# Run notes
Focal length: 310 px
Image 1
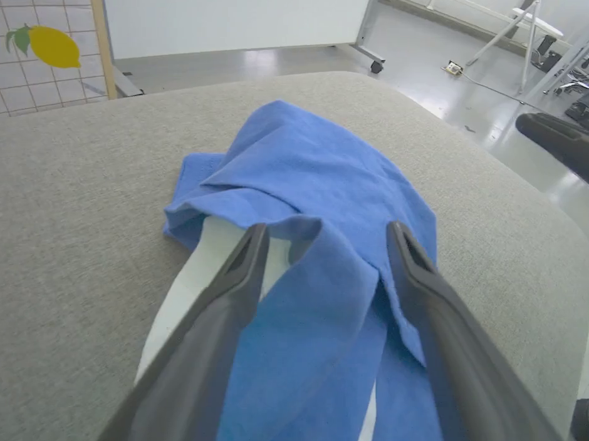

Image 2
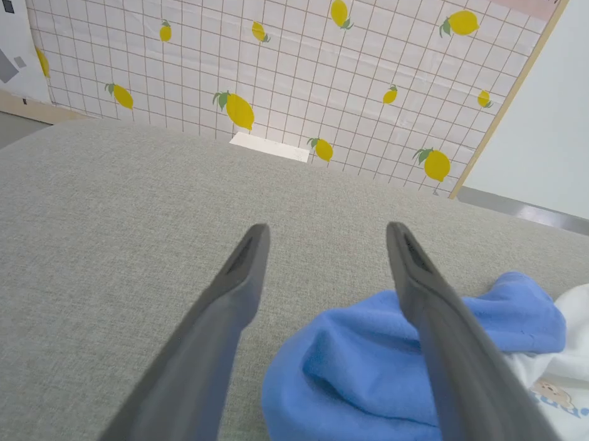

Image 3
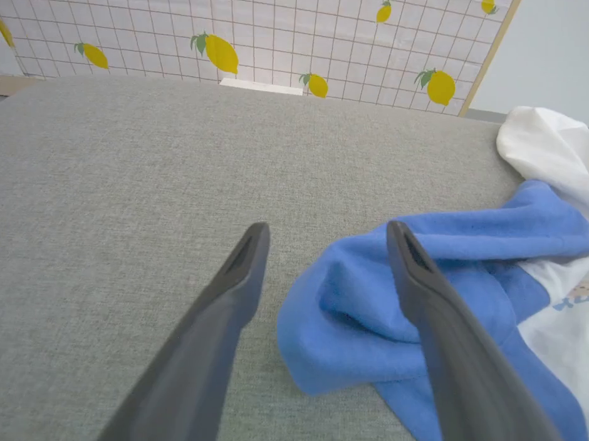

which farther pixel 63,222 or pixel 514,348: Pixel 63,222.
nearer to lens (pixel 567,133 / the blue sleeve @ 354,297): The blue sleeve @ 354,297.
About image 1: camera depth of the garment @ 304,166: 0.175 m.
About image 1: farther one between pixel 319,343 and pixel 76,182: Pixel 76,182.
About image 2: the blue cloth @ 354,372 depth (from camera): 0.167 m.
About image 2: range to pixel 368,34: 0.720 m.
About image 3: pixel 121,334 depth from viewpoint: 0.160 m.
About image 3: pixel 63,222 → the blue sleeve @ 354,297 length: 0.191 m.
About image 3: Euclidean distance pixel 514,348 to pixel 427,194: 0.126 m.
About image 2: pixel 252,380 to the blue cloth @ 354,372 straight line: 0.058 m.
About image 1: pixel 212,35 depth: 1.029 m.
